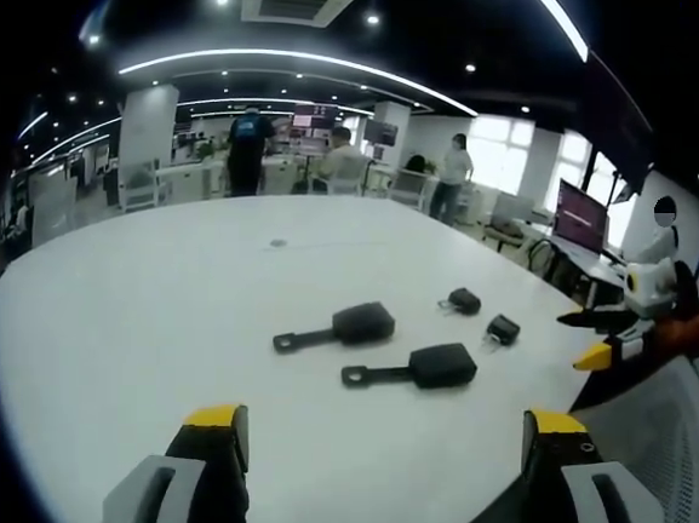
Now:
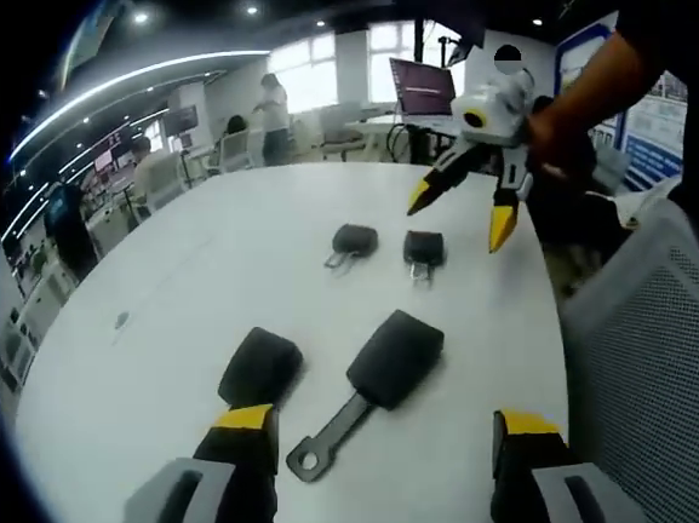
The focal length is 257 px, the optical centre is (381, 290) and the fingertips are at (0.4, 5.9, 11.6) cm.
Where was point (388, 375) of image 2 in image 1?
[432, 370]
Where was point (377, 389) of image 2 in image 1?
[421, 372]
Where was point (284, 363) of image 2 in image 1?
[381, 326]
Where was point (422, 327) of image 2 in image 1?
[468, 360]
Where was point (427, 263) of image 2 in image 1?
[499, 338]
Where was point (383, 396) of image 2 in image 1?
[420, 378]
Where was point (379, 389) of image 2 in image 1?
[422, 373]
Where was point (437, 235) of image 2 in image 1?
[517, 327]
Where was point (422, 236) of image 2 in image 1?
[506, 322]
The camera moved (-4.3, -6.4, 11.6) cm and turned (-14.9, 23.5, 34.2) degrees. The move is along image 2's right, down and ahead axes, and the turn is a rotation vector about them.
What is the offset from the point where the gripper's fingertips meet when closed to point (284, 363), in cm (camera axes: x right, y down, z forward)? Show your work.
In image 1: (381, 326)
Lens distortion: too large to triangulate
Estimated depth ≈ 19.7 cm
Right of the camera ≈ -8.1 cm
Down from the camera ≈ 6.1 cm
Offset = (right, down, depth) - fingertips = (-8.1, 6.1, 19.7) - (0.4, 5.9, 11.6) = (-8.5, 0.2, 8.1) cm
Between the fingers? no
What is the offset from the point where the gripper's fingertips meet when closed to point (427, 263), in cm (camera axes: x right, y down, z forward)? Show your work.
In image 1: (499, 338)
Lens distortion: too large to triangulate
Estimated depth ≈ 30.8 cm
Right of the camera = (x - centre x) · depth / focal length = (427 - 381) · 30.8 / 257 = 5.5 cm
Down from the camera = (y - centre y) · depth / focal length = (263 - 290) · 30.8 / 257 = -3.2 cm
Offset = (right, down, depth) - fingertips = (5.5, -3.2, 30.8) - (0.4, 5.9, 11.6) = (5.1, -9.1, 19.2) cm
Between the fingers? no
